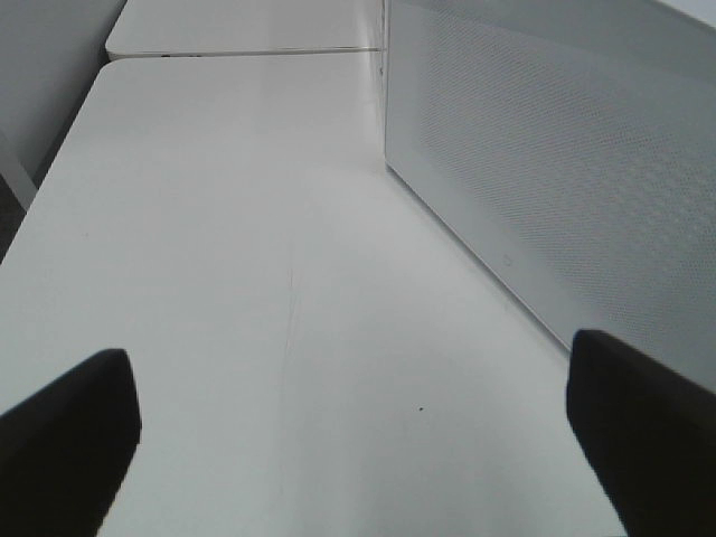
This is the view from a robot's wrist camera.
what is distance of the spot at pixel (96, 239) to the camera
No need to be exact.

20 inches

What is the distance between the spot at pixel (96, 239) and the spot at pixel (131, 410), measured point to point? No need to be exact.

17 inches

I need to know which of the spot at pixel (279, 133) and the spot at pixel (538, 302) is farther from the camera.

The spot at pixel (279, 133)

Compare the spot at pixel (250, 471) with the spot at pixel (58, 285): which one is closer to the camera?

The spot at pixel (250, 471)

Between the spot at pixel (539, 415) and the spot at pixel (538, 302), how far is it? No need to be exact.

3 inches

